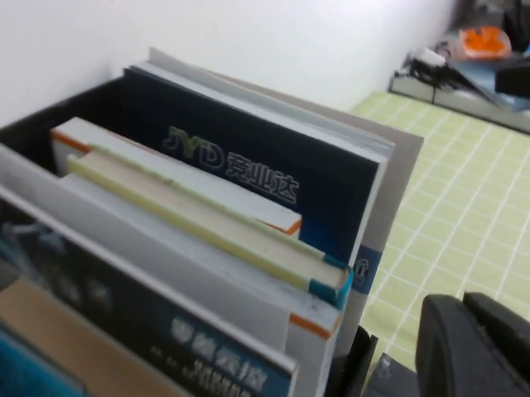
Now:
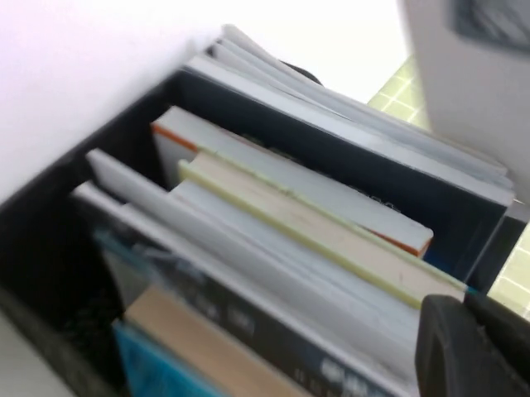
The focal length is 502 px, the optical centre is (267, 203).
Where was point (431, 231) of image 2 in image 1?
[299, 215]
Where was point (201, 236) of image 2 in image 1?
[69, 210]
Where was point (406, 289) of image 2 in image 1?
[268, 261]
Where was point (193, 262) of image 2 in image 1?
[54, 228]
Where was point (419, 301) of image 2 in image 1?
[281, 270]
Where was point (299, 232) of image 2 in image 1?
[174, 215]
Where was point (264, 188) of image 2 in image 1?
[147, 180]
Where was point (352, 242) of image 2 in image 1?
[224, 223]
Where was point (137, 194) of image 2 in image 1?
[12, 175]
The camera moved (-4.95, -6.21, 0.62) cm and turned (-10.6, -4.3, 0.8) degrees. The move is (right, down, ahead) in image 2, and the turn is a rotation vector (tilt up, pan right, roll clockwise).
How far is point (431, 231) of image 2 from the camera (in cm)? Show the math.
In image 1: (299, 215)
Lens distortion: small
Corrected for the turn = (299, 215) rotated by (10.6, 4.3, -0.8) degrees = (337, 120)
Shift in y = 120 - 231 = -111 px
Pixels from centre = 120 - 203 = -83 px
Depth = (focal length * move down - pixels from centre * move ahead) / shift = (502 * (-6.21) - (-83) * 0.62) / (-111) = (-3117.42 - (-51.46)) / (-111) = -3065.96 / (-111) = 27.6 cm
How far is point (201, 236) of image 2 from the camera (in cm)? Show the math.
In image 1: (69, 210)
Lens distortion: small
Corrected for the turn = (69, 210) rotated by (10.6, 4.3, -0.8) degrees = (108, 120)
Shift in y = 120 - 236 = -116 px
Pixels from centre = 120 - 203 = -83 px
Depth = (focal length * move down - pixels from centre * move ahead) / shift = (502 * (-6.21) - (-83) * 0.62) / (-116) = (-3117.42 - (-51.46)) / (-116) = -3065.96 / (-116) = 26.4 cm
